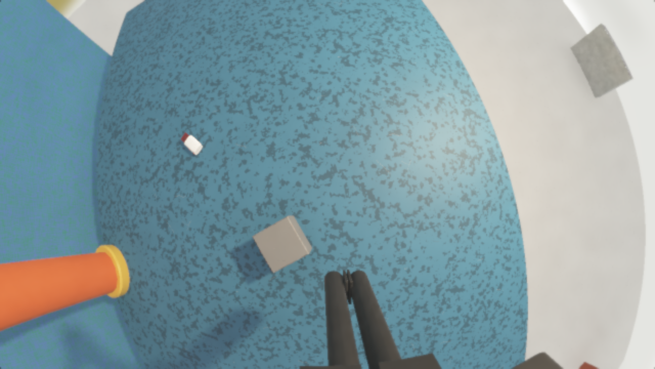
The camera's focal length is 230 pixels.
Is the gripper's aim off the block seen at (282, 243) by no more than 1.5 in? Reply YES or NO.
NO
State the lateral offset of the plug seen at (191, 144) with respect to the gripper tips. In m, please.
left by 0.192 m
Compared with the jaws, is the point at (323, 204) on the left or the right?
left
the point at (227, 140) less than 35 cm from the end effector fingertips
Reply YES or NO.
YES
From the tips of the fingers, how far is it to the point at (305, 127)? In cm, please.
19.5 cm
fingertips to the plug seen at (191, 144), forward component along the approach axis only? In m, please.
0.135 m
